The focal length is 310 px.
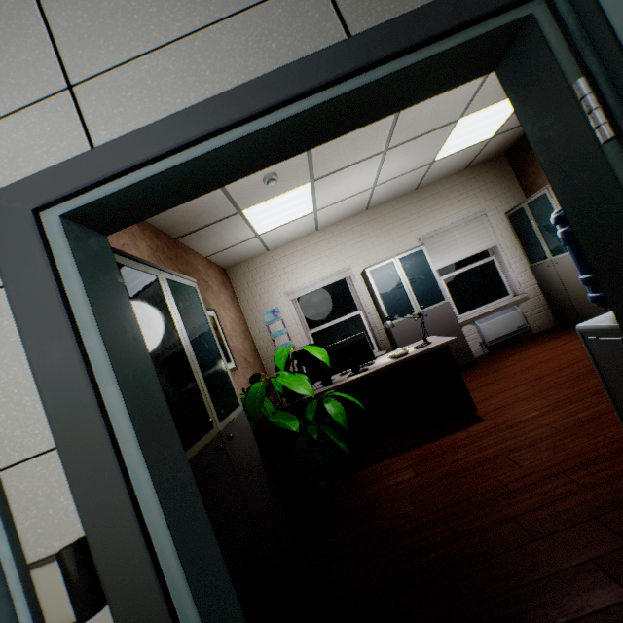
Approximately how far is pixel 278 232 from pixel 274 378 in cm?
296

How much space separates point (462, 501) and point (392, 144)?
3.80m

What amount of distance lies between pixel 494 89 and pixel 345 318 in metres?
3.87

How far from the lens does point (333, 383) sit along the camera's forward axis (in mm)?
3637

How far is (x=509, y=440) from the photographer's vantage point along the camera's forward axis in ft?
8.79

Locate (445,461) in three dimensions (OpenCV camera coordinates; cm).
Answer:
(118, 133, 275)

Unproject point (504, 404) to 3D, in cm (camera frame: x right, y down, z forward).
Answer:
(209, 101, 338)

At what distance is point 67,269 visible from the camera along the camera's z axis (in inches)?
35.3

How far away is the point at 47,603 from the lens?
0.79 metres

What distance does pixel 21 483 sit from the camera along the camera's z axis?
864 mm

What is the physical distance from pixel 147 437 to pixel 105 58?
3.70ft

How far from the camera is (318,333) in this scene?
596 cm

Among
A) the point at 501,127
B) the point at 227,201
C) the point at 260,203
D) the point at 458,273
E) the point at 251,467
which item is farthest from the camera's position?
the point at 458,273

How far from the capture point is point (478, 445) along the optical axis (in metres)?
2.80

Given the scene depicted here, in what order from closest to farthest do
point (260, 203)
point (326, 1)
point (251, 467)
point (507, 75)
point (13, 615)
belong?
point (13, 615)
point (326, 1)
point (507, 75)
point (251, 467)
point (260, 203)

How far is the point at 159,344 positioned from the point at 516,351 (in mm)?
5361

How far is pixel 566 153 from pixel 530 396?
3.16 m

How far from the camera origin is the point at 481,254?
19.5 ft

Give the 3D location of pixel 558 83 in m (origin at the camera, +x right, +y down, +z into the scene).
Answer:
(0.70, -0.65, 0.88)

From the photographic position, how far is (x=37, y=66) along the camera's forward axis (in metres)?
0.94

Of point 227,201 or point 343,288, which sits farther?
point 343,288

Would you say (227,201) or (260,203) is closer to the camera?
(227,201)

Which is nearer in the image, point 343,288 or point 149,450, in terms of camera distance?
point 149,450
